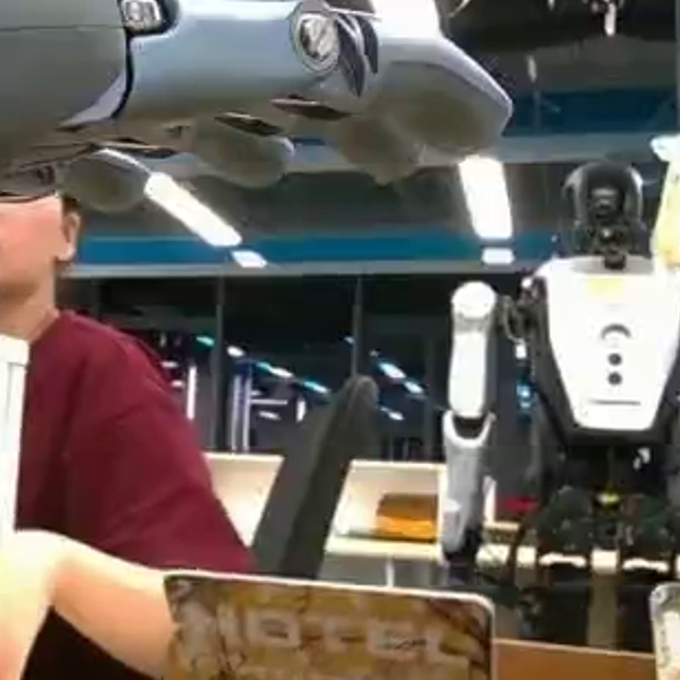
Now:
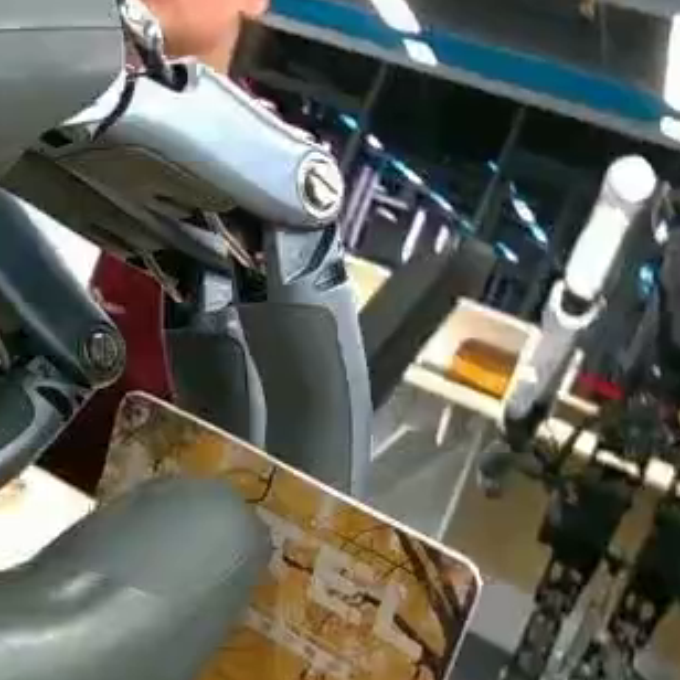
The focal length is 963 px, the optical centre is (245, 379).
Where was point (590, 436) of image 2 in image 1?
[528, 546]
